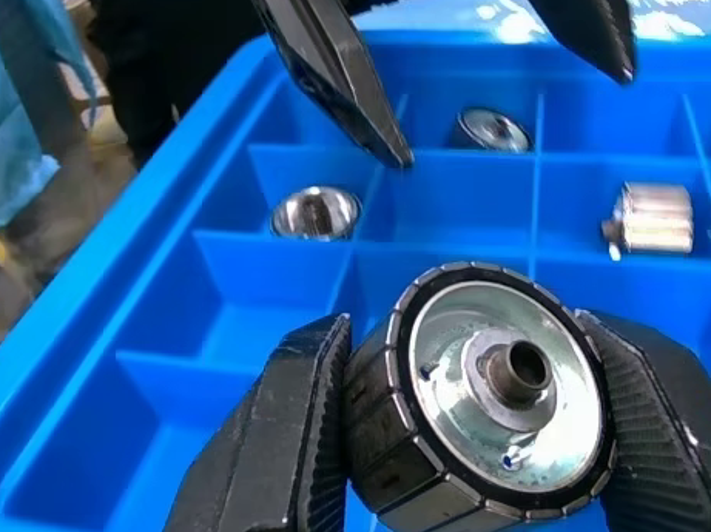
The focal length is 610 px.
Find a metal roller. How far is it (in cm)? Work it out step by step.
Location: (480, 435)
Opposite edges: (346, 426), (601, 380)
Size in pixels = √((601 − 346)² + (426 − 380)²) = 259 px
Actual size ≈ 3.5 cm
Distance = focal length × actual size ÷ size in pixels = 610 × 3.5 ÷ 259 = 8.2 cm
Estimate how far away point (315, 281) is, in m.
0.19
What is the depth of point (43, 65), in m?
0.78
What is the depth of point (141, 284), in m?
0.17
